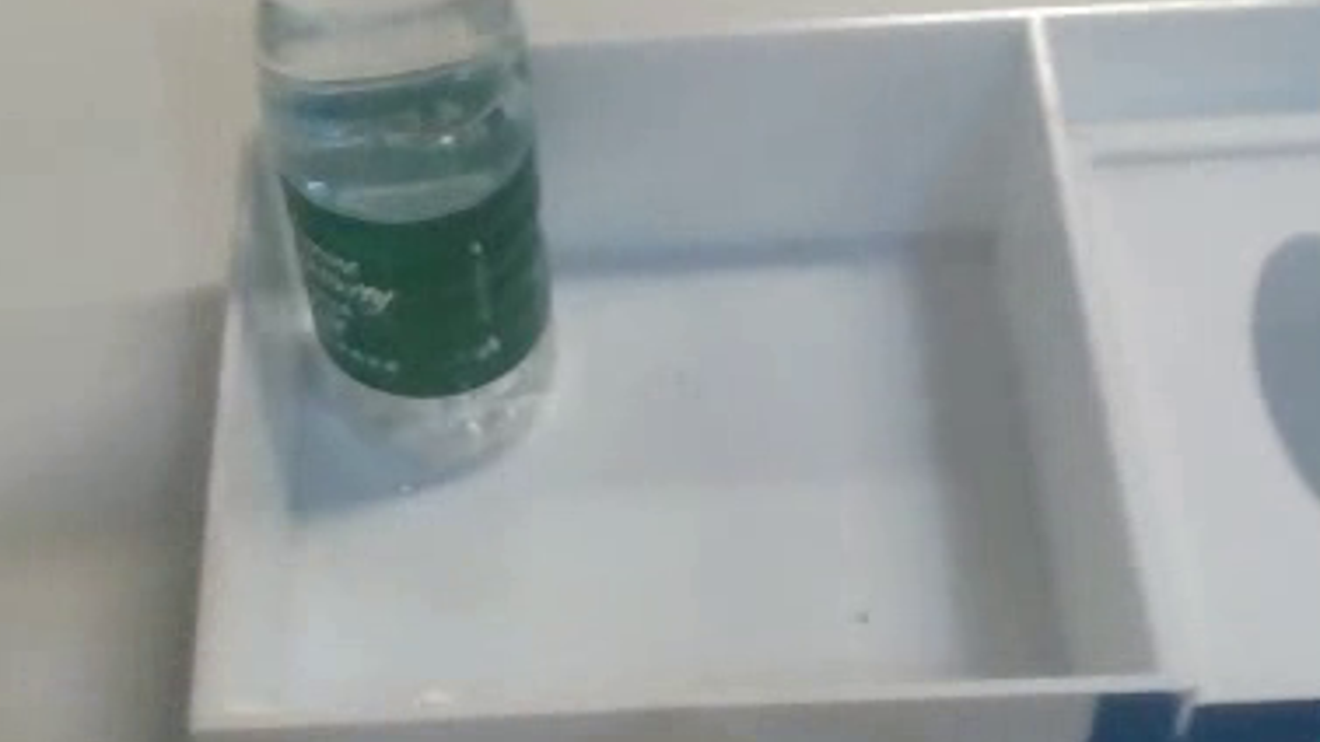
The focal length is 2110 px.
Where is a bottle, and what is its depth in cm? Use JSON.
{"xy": [397, 92], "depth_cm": 44.5}
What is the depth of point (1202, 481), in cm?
44.5
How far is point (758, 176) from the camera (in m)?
0.56
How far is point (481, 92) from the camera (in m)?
0.45
